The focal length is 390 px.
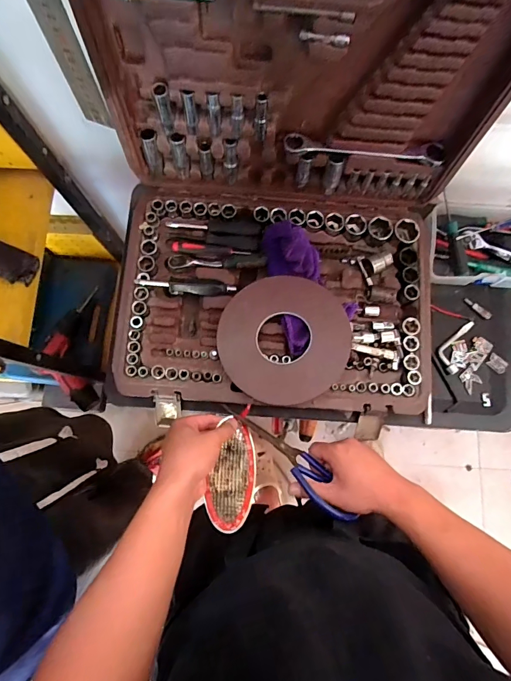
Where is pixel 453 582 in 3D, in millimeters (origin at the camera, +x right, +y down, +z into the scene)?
(209, 256, 409)

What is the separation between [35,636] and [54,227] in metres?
0.766

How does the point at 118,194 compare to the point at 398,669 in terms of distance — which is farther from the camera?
the point at 118,194

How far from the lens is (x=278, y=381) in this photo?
555 mm

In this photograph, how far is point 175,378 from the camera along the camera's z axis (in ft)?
1.804

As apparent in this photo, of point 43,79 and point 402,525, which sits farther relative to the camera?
point 43,79

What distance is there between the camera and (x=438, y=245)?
24.88 inches

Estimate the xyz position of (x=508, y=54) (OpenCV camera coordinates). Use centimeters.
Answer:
(26.7, -30.1, 40.8)

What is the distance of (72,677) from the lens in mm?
306

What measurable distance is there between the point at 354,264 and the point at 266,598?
0.467 m

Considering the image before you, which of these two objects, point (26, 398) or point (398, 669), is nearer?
point (398, 669)

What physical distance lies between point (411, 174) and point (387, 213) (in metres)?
0.064

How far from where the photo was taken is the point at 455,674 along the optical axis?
26.2cm

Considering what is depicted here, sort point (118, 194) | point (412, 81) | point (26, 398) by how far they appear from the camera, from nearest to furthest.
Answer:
point (412, 81) → point (118, 194) → point (26, 398)

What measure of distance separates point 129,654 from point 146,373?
1.044 ft

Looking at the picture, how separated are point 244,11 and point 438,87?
231mm

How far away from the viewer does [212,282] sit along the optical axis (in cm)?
58.7

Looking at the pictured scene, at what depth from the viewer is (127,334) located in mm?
564

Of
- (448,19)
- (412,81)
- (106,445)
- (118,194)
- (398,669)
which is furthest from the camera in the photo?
(106,445)

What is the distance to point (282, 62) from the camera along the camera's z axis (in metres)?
0.432

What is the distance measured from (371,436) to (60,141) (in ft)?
2.259

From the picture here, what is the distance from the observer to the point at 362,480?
1.567 feet

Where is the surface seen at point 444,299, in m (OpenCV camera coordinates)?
(0.324, -0.071, 0.663)
